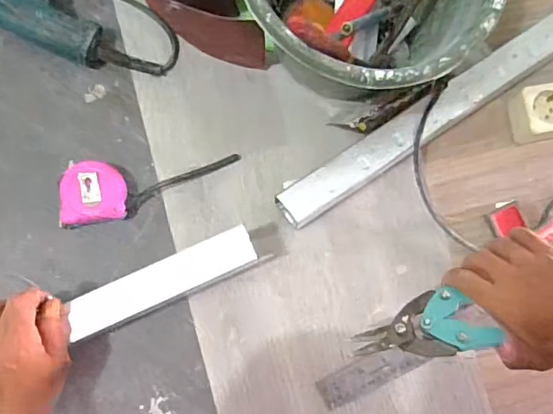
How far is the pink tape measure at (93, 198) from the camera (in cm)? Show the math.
Endpoints: (58, 194), (129, 194)
Physical span ≈ 7.7 cm
Span in the image = 129 - 58 = 71 px
Focal length ≈ 520 px
Distance = focal length × physical span / span in the image = 520 × 7.7 / 71 = 56.4 cm
